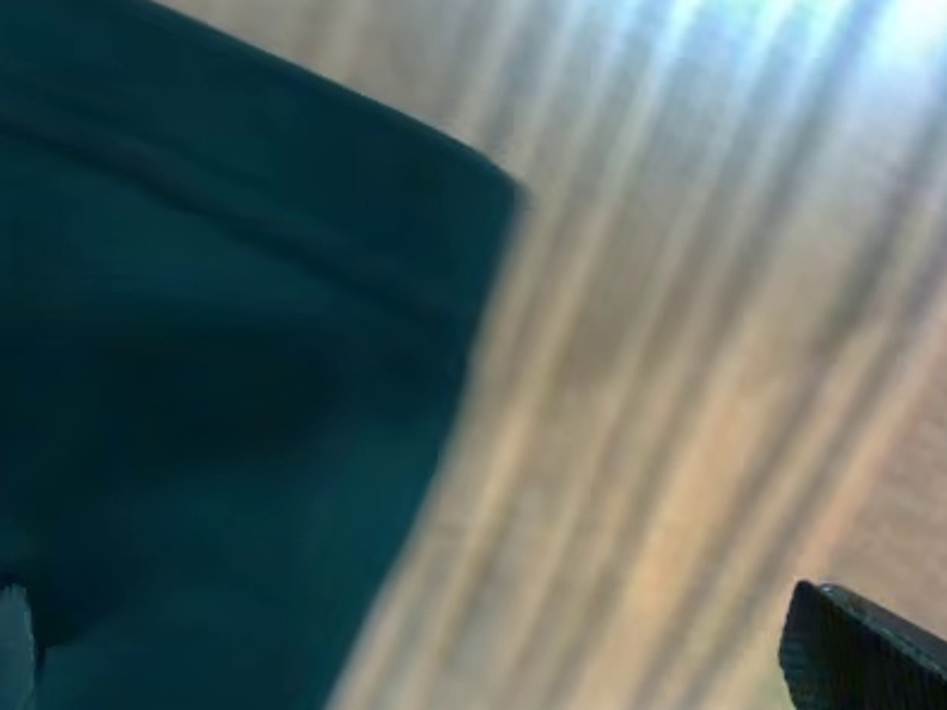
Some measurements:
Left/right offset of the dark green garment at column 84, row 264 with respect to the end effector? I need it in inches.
1.7 inches to the left.
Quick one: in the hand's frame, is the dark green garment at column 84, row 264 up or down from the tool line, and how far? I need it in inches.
1.5 inches up.
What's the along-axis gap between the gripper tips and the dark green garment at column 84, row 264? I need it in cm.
1.8 centimeters.
